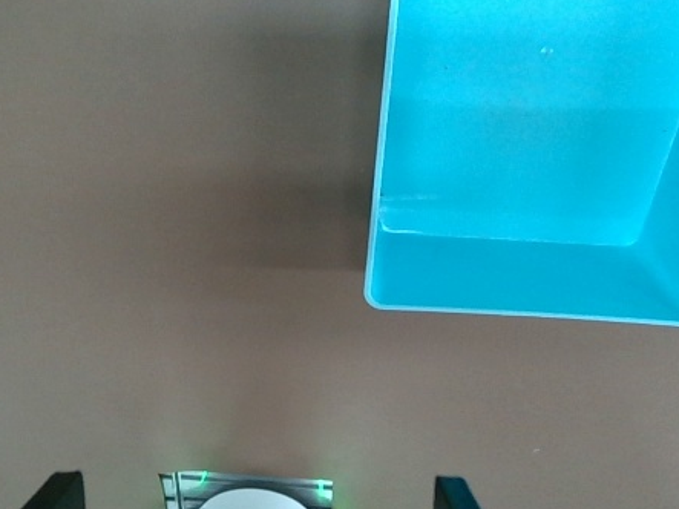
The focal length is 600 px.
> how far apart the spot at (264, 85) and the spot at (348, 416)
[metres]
~0.338 metres
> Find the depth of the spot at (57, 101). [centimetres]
~44.9 centimetres
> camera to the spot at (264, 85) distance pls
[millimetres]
~443 millimetres
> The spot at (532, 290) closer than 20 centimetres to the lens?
no
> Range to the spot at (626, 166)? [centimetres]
~46.7 centimetres
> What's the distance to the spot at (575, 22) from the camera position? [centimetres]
~42.0 centimetres
